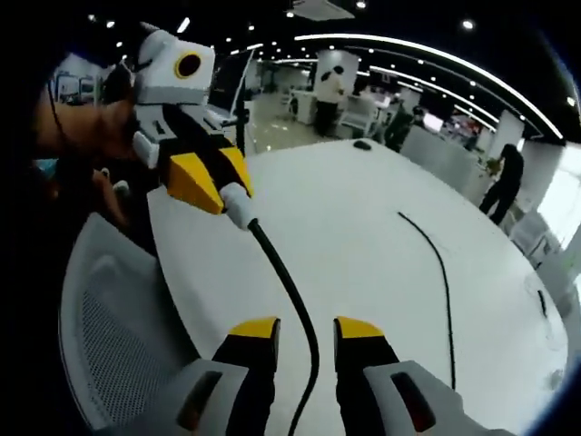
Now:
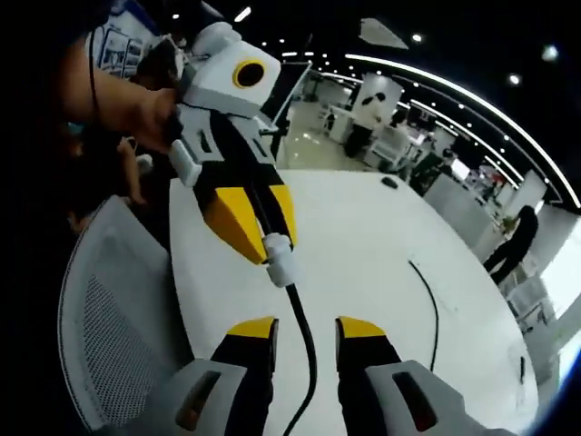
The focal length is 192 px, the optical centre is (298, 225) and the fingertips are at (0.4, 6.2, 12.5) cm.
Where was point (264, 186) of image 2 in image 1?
[215, 150]
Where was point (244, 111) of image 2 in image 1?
[191, 98]
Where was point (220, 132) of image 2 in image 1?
[172, 118]
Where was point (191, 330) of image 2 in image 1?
[192, 332]
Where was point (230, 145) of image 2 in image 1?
[181, 126]
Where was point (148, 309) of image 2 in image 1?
[146, 316]
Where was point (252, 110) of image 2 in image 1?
[198, 96]
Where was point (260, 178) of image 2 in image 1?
[211, 145]
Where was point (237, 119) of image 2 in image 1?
[186, 106]
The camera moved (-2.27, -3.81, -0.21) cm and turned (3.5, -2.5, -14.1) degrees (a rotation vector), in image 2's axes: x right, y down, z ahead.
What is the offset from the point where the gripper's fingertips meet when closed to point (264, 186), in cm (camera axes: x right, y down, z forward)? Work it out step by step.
Same point in image 1: (215, 150)
Lens distortion: too large to triangulate
Depth ≈ 13.3 cm
Right of the camera = (x - centre x) · depth / focal length = (264 - 298) · 13.3 / 192 = -2.4 cm
Down from the camera = (y - centre y) · depth / focal length = (186 - 225) · 13.3 / 192 = -2.7 cm
From the fingertips = (right, down, depth) - fingertips = (-2.4, -2.7, 13.3) - (0.4, 6.2, 12.5) = (-2.8, -8.9, 0.8) cm
Between the fingers? no
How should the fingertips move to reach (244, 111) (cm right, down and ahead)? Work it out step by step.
Same point in image 1: (191, 98)
Lens distortion: too large to triangulate
Depth ≈ 13.7 cm
Right of the camera ≈ -4.6 cm
Down from the camera ≈ -9.6 cm
From the fingertips = (right, down, depth) - fingertips = (-4.6, -9.6, 13.7) - (0.4, 6.2, 12.5) = (-5.0, -15.8, 1.2) cm
Between the fingers? no
